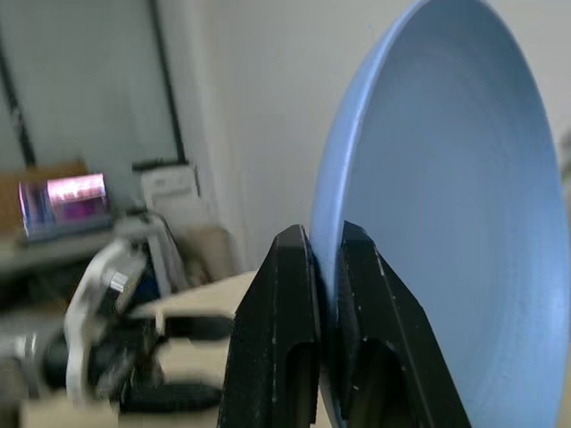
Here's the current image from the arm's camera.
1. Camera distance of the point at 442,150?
15.4 centimeters.
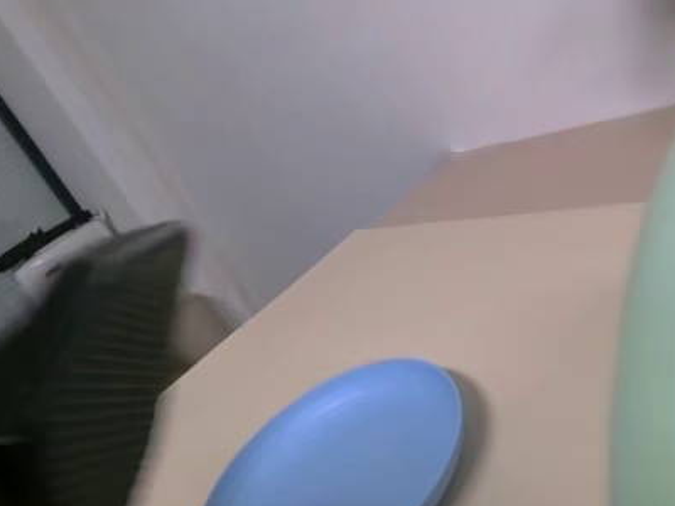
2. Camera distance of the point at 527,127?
82.3 centimeters.
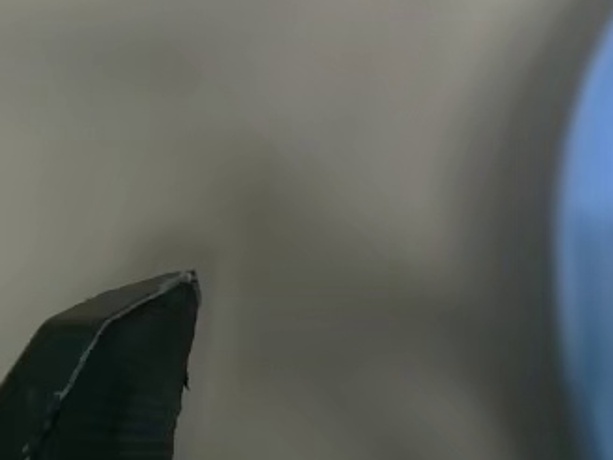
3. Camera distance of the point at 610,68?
11.6 centimeters.
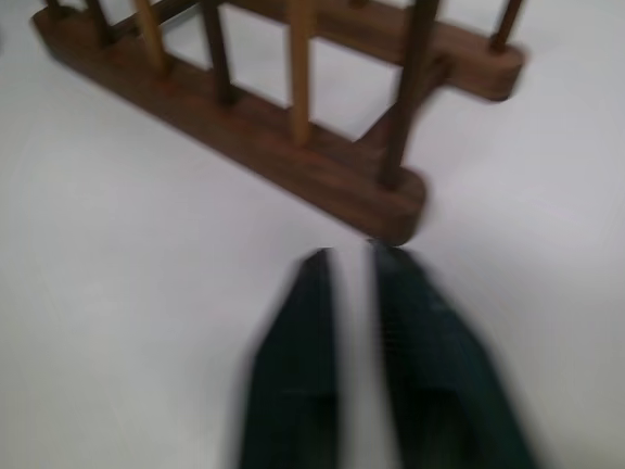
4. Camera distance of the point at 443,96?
21.1 centimeters.
